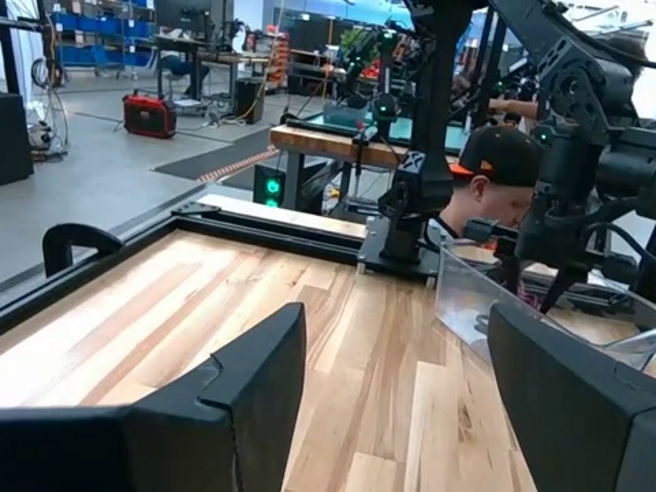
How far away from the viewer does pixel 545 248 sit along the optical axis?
1.456 ft

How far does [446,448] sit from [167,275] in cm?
41.8

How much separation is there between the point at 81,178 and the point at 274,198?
1898 millimetres

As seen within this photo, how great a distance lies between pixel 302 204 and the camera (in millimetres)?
2066

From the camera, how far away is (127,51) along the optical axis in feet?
16.897

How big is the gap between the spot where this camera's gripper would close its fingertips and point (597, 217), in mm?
393

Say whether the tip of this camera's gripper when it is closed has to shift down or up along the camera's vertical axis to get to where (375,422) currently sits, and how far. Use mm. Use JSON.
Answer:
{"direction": "down", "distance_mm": 142}

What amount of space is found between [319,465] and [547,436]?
12.49 inches

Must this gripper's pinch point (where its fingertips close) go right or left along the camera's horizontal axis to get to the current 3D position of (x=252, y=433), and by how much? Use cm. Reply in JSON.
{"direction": "left", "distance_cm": 3.2}

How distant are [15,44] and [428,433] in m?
4.576

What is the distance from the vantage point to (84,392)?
40.8 cm

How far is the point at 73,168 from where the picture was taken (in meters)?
3.702

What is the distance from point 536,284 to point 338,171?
2.371 metres

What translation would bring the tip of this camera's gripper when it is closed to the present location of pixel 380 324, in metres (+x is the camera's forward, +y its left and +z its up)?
(0.442, -0.046, -0.078)

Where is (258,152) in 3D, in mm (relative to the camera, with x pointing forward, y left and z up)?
(4743, 710, 983)

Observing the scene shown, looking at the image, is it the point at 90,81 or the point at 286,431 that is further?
the point at 90,81

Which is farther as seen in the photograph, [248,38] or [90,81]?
[90,81]

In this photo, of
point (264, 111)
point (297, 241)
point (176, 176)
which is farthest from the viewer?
point (264, 111)

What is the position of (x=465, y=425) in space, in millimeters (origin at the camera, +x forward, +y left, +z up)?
(406, -130, -170)

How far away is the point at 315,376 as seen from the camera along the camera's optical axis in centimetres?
45.4

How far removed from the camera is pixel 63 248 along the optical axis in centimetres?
61.6

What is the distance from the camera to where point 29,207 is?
2.941 meters

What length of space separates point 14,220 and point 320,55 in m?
3.326

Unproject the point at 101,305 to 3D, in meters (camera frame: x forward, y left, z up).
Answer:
(0.534, 0.259, -0.069)

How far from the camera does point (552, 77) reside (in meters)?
0.415

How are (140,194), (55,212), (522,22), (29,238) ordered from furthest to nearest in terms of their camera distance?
1. (140,194)
2. (55,212)
3. (29,238)
4. (522,22)

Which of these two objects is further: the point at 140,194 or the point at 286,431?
the point at 140,194
